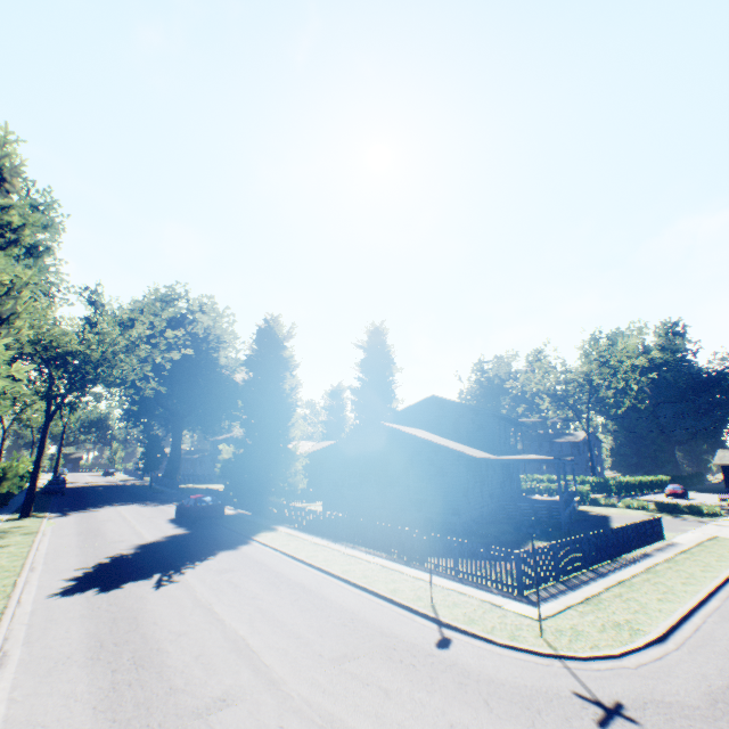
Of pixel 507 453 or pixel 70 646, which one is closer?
pixel 70 646

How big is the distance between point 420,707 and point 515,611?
514 cm

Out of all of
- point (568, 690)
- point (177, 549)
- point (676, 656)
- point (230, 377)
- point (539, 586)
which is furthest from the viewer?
point (230, 377)

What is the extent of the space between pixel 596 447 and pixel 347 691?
86872 mm

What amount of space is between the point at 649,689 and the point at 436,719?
166 inches

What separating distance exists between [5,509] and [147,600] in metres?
27.9

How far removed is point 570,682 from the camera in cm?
692

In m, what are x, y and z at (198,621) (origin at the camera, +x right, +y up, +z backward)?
(-4.26, -6.60, -9.37)

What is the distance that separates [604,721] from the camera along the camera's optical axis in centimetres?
588

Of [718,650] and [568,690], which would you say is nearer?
[568,690]

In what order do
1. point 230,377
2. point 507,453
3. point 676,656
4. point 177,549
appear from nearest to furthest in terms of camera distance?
1. point 676,656
2. point 177,549
3. point 507,453
4. point 230,377

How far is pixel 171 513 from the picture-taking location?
28203mm

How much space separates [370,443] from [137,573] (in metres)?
15.2

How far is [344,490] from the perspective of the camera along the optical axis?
2575cm

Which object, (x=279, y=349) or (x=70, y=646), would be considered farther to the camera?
(x=279, y=349)

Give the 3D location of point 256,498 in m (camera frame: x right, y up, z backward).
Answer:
(-7.67, -9.54, -25.97)

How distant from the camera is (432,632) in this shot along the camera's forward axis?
896 cm

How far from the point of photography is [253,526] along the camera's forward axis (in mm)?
22250

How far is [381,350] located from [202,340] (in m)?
27.2

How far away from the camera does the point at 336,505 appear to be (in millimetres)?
25812

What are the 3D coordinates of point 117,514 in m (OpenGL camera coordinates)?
(-18.39, -11.17, -27.19)

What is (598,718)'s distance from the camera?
596cm

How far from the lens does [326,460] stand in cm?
2714
